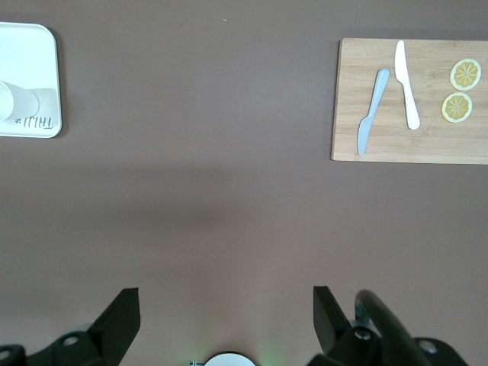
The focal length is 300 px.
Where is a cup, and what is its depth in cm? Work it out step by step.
Location: (14, 99)
Edge pixels: (19, 86), (19, 117)
Size in pixels = 117 - 86 = 31 px
True size ≈ 5.9 cm
Distance = focal length × true size / size in pixels = 300 × 5.9 / 31 = 57.1 cm
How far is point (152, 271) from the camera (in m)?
0.68
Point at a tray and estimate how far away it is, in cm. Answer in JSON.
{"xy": [35, 53], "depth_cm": 58.9}
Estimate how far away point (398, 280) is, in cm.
67.5
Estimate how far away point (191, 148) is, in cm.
62.5
